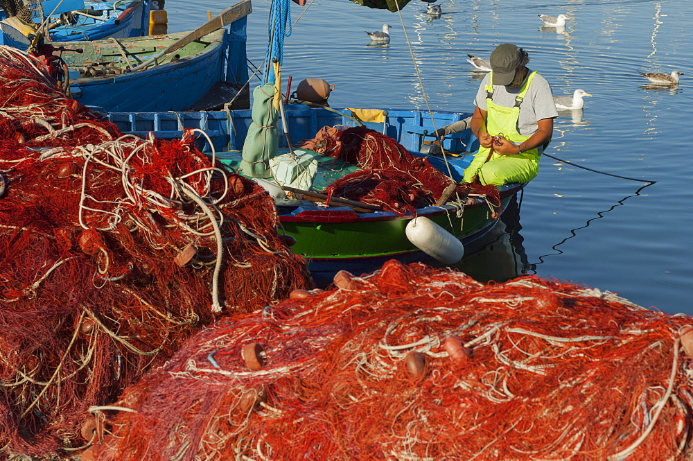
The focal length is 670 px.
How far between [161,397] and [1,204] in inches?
63.3

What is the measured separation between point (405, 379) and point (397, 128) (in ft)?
27.5

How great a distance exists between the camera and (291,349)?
10.5 feet

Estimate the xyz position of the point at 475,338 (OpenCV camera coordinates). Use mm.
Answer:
(568, 475, 2928)

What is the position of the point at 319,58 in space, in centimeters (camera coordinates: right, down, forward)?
(-83, -536, 2075)

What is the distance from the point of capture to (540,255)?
30.4ft

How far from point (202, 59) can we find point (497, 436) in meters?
12.8

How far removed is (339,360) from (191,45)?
14.2 metres

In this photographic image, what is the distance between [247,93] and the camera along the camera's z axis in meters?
16.7

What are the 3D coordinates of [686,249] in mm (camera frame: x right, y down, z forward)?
(4738, 261, 9281)

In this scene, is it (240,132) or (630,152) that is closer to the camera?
(240,132)

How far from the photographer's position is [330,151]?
9164 mm

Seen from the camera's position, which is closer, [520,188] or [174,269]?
[174,269]

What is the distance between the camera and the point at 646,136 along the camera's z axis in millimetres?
14516

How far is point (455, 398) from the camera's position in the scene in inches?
107

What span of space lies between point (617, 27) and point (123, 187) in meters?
27.7

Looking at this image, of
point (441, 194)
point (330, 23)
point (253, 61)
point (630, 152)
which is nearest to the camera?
point (441, 194)

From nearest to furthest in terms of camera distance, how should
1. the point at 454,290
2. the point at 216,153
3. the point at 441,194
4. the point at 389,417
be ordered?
the point at 389,417
the point at 454,290
the point at 441,194
the point at 216,153

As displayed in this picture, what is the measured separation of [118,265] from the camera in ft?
12.6

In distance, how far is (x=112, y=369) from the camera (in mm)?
3811

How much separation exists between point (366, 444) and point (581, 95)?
15.0 metres

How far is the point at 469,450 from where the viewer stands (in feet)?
8.46

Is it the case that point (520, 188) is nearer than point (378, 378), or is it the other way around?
point (378, 378)
